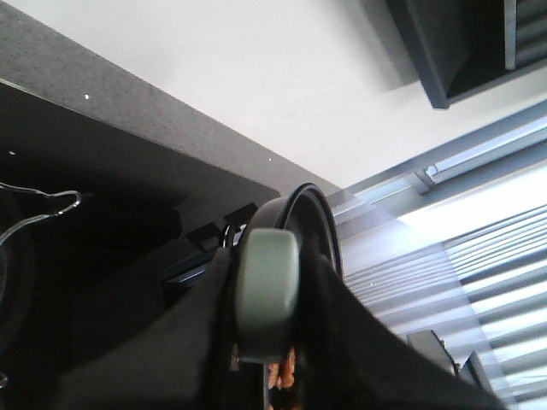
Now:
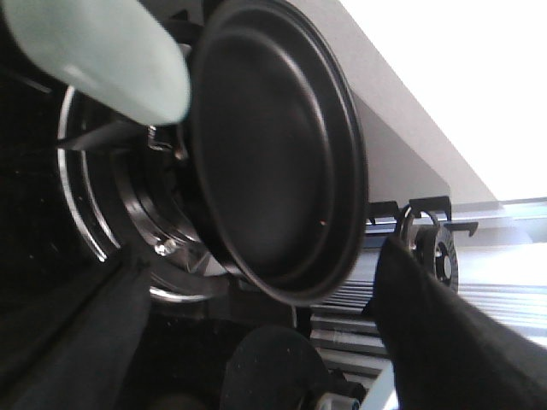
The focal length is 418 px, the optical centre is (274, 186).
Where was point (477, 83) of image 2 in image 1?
[260, 92]
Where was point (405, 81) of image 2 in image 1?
[195, 106]
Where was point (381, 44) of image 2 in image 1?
[150, 76]
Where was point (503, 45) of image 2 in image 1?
[261, 53]
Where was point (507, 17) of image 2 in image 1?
[249, 27]
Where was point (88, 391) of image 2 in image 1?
on the gripper
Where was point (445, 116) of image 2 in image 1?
[252, 129]
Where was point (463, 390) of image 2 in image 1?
on the gripper
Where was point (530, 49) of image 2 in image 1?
[285, 51]
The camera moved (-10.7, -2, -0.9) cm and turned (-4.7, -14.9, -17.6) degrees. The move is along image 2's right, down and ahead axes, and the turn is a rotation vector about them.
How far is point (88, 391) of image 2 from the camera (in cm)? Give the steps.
In image 1: it moves with the camera, so can't triangulate
Depth ≈ 7.8 cm
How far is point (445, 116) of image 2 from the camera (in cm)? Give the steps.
In image 1: (252, 129)
Lens distortion: small
Without the rotation = (252, 129) rotated by (4.7, 14.9, 17.6) degrees = (386, 105)
Disparity in x = 386 − 445 = -59 px
Pixels from centre = 386 − 274 = 112 px
Depth = (focal length × move right − pixels from centre × move ahead) / disparity = (418 × (-10.7) − 112 × (-0.9)) / (-59) = (-4472.6 − (-100.8)) / (-59) = -4371.8 / (-59) = 74.1 cm
